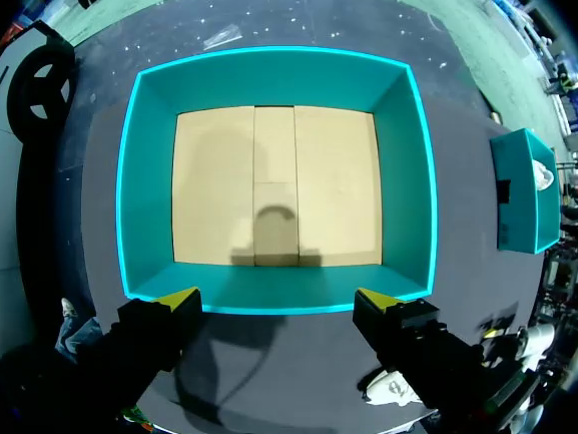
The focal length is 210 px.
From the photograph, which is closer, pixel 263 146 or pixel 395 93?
pixel 395 93

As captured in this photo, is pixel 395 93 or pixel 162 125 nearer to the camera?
pixel 395 93

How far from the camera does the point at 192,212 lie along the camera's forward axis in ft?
1.061

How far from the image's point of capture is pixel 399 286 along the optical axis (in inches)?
9.00

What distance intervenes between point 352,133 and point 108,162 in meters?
0.488

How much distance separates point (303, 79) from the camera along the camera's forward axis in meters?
0.254

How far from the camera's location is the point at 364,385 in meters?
0.346

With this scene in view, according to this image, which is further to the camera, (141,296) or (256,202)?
(256,202)

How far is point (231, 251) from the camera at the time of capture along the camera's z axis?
32.6 cm

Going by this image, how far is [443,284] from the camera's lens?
348 mm

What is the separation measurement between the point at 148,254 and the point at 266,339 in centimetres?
24.6

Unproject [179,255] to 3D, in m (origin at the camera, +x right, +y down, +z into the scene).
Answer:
(-0.185, 0.065, 0.324)

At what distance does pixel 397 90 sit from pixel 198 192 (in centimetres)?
34.5

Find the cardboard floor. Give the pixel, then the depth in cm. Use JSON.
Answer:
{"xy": [275, 186], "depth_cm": 32.7}

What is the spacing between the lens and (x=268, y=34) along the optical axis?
1.063ft

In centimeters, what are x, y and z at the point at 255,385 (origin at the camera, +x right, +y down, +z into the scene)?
(-6.8, 35.1, 33.6)

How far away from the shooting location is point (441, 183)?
13.54 inches

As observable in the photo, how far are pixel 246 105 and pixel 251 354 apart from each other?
445 mm
